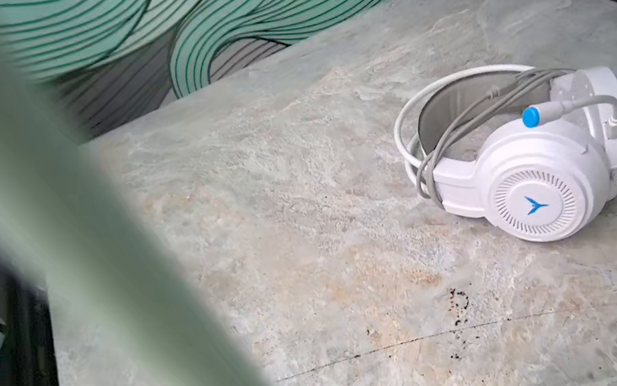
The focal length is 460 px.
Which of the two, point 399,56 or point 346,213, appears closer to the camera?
point 346,213

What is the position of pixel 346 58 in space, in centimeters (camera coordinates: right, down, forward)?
(5.8, -16.4, 63.7)

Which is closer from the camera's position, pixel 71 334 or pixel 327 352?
pixel 327 352

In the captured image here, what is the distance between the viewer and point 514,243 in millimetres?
349

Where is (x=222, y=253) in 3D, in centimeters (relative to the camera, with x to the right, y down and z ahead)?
(-7.3, 5.5, 45.3)

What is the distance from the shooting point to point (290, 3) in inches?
28.93

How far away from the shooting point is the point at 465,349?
0.303 m

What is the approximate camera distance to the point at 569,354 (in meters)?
0.272

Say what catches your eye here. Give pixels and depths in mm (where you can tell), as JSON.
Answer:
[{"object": "blurred mint cable", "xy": [119, 241]}, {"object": "white headphones", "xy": [529, 185], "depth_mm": 298}]

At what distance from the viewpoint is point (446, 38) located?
604mm

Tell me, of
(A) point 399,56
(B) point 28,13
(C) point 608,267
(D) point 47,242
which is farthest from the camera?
(B) point 28,13

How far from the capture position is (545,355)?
10.94 inches

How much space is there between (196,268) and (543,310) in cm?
30.7

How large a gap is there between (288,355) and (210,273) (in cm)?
12.0

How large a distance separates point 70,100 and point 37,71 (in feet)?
0.140

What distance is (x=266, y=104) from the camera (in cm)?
61.3

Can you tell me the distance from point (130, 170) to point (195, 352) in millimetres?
579

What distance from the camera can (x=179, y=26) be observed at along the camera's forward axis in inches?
27.56
